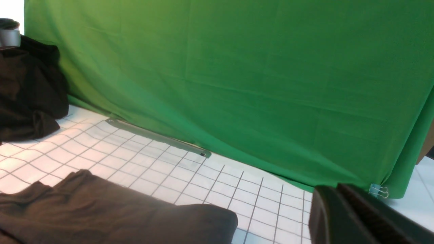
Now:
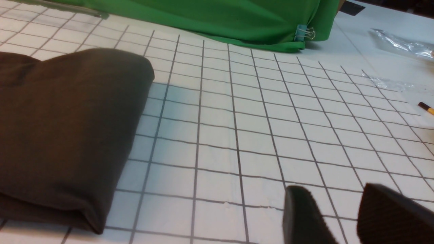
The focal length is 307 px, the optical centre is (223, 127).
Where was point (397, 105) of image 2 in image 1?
out of view
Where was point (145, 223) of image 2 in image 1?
out of view
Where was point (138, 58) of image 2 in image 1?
[228, 212]
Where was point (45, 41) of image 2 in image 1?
[165, 177]
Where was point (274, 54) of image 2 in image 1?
hidden
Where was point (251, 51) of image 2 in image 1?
hidden
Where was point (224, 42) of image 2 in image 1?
[300, 189]
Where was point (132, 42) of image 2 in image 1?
[225, 183]
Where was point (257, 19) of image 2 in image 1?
[332, 173]
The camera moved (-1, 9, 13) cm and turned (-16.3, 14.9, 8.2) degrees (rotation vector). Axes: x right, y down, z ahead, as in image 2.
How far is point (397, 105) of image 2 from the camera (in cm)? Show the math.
In image 1: out of view, so can't triangulate
Depth by eye ≈ 54.3 cm
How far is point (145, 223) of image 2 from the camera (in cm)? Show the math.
In image 1: out of view, so can't triangulate
Depth by eye ≈ 26.1 cm
